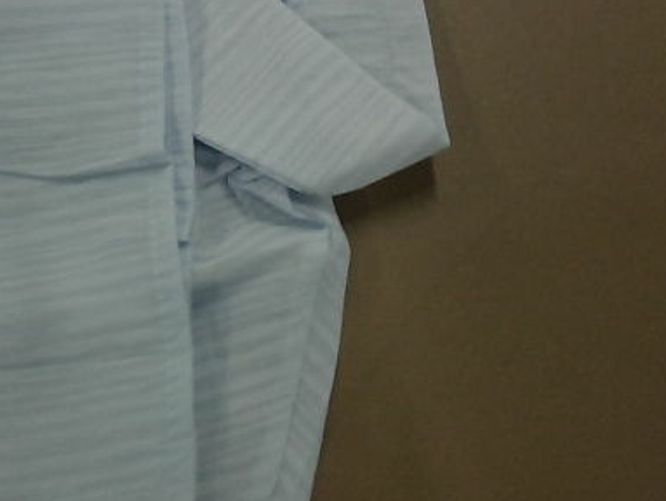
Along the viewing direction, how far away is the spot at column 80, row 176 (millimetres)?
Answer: about 226 mm
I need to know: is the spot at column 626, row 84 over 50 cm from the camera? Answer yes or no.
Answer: no
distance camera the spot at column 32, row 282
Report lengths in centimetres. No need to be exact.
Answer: about 22 cm
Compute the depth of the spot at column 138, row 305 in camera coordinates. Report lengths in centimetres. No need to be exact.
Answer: about 22 cm
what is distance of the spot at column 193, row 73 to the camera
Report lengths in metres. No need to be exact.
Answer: about 0.24 m
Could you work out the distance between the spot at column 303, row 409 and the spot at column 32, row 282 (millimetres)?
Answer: about 82 mm
